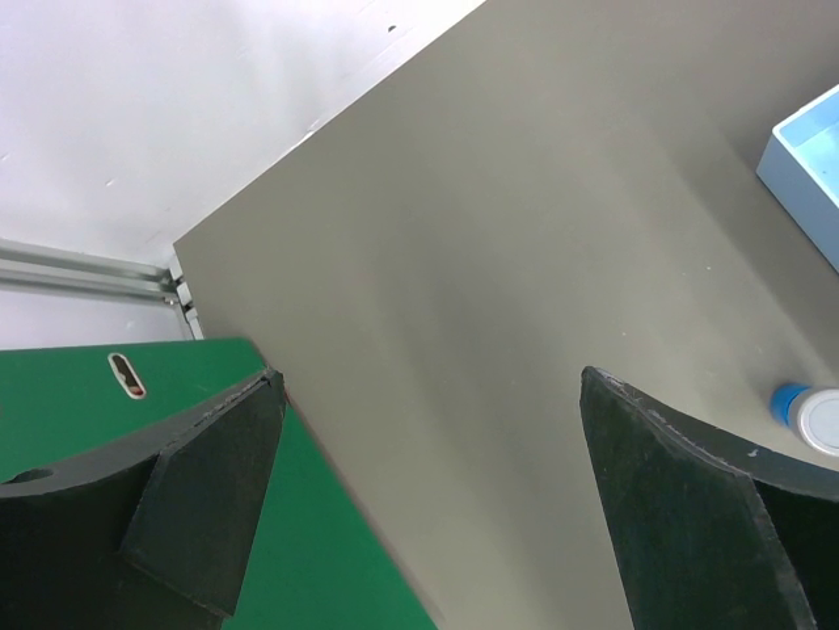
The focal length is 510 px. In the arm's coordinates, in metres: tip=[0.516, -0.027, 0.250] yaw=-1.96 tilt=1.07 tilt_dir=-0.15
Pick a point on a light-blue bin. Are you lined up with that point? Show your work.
Light-blue bin: at (800, 163)
Where the gripper would land, going straight down: (561, 388)
Gap right in the picture ≈ 0.131 m
Gap up in the picture ≈ 0.108 m
Picture right, in the arm's axes = (cos(yaw), sin(yaw)) = (cos(-1.96), sin(-1.96)) = (-0.379, -0.925)
Picture up, in the arm's axes = (-sin(yaw), cos(yaw)) = (0.925, -0.379)
Move = gap right × picture right + gap up × picture up = 0.131 × (-0.379, -0.925) + 0.108 × (0.925, -0.379) = (0.050, -0.162) m
Goal = tip + move = (0.516, -0.027) + (0.050, -0.162) = (0.566, -0.189) m
Distance to move = √(0.050² + (-0.162)²) = 0.170 m
Lined up (within 0.02 m)? 0.170 ≥ 0.02, so no
